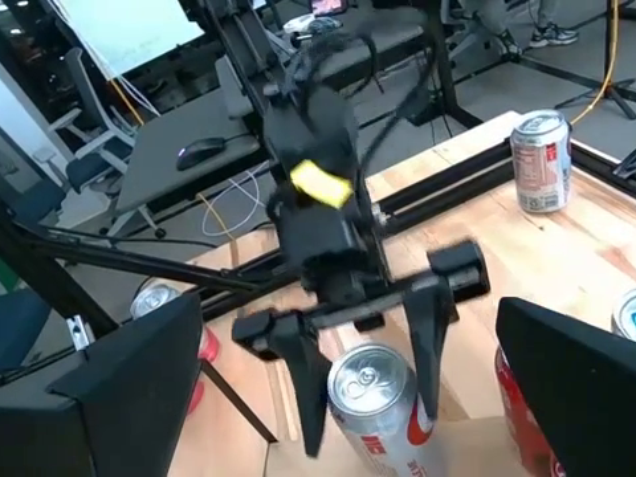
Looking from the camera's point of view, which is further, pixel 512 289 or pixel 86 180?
pixel 86 180

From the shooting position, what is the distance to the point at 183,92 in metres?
3.085

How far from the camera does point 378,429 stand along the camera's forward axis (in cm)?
25.7

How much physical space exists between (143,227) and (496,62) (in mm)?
2653

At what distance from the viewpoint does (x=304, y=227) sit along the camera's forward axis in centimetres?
28.8

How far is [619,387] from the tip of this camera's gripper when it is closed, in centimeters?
5.5

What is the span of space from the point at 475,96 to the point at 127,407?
3.046 meters

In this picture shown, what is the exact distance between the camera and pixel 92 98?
9.008 ft

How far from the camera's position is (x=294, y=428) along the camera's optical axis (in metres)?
0.460

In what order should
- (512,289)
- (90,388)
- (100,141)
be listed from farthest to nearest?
(100,141) > (512,289) > (90,388)

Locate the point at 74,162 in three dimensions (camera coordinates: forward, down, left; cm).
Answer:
(275.5, -49.0, 156.3)

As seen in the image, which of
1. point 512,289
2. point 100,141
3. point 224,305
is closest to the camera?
point 512,289

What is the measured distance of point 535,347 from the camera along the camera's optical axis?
9.0 cm

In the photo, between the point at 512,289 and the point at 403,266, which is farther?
the point at 403,266

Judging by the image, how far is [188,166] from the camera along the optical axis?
0.994m

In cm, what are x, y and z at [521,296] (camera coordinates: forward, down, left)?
(48.4, 6.5, -23.1)

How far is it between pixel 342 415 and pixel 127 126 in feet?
9.804

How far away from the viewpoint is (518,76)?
9.022ft

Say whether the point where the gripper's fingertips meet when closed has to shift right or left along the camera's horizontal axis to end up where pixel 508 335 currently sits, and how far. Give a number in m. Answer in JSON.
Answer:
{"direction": "right", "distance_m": 0.034}

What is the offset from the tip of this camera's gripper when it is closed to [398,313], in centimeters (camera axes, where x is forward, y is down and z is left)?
(40.7, 7.1, -8.5)

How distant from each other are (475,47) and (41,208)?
10.234ft

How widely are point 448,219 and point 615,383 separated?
1.909 feet

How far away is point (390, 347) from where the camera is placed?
0.289 meters

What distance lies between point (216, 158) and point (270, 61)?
0.662 m

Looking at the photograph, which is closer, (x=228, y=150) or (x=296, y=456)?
(x=296, y=456)

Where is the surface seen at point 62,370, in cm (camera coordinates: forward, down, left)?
(6.6, 2.0, 3.9)

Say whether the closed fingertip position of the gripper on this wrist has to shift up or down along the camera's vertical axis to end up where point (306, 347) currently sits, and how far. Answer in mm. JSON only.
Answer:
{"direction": "down", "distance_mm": 54}
